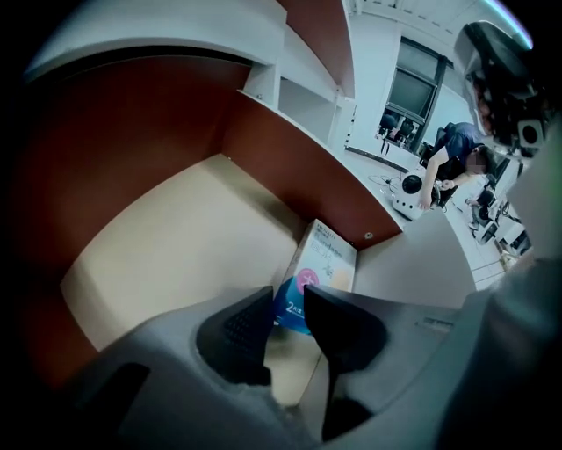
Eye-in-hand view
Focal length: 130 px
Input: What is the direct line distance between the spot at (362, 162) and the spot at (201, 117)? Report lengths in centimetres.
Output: 241.1
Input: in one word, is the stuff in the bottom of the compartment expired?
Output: unknown
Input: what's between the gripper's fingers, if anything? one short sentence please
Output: a small box with white and blue on it is between or just beyond the fingers, but i can't tell if they're touching it.
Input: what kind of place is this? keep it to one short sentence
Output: it's an indoor room that looks like an office or lab, with the camera looking into a compartment with reddish-brown sides.
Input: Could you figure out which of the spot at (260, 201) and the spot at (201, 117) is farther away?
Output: spot at (260, 201)
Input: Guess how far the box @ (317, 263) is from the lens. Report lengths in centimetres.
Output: 15.0
